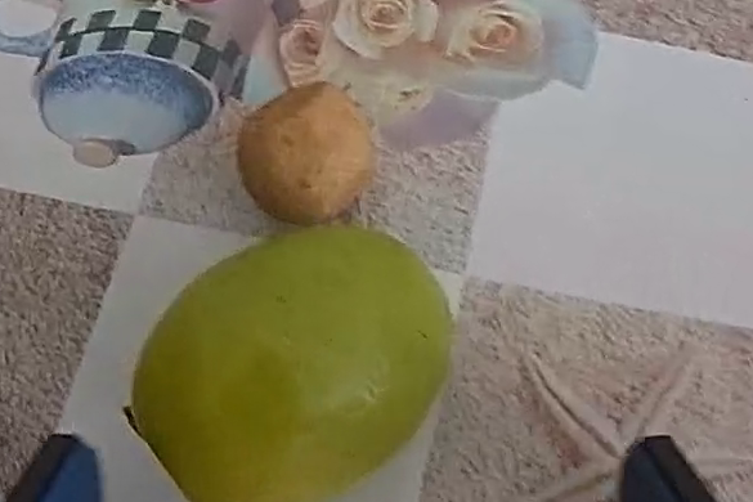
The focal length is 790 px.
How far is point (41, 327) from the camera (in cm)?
14.2
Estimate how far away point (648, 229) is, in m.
0.140
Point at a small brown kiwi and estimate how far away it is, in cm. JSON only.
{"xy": [304, 151], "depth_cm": 13.1}
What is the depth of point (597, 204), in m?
0.143
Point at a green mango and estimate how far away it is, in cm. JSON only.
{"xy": [290, 371], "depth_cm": 10.1}
